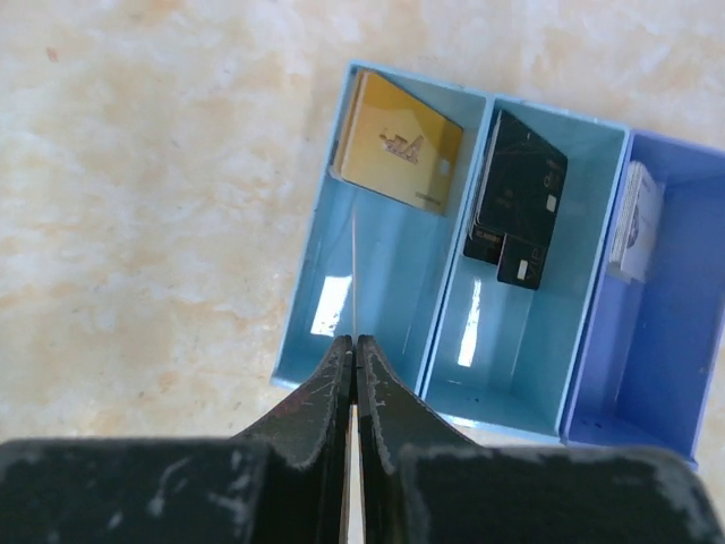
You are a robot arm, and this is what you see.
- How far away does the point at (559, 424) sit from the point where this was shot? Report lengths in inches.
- about 9.9 in
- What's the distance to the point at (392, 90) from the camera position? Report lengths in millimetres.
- about 253 mm
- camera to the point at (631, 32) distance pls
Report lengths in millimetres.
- about 320 mm
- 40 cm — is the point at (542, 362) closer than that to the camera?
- yes
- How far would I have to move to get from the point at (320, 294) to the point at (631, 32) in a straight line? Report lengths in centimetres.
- about 26.9 cm
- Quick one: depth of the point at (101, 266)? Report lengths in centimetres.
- about 31.2 cm
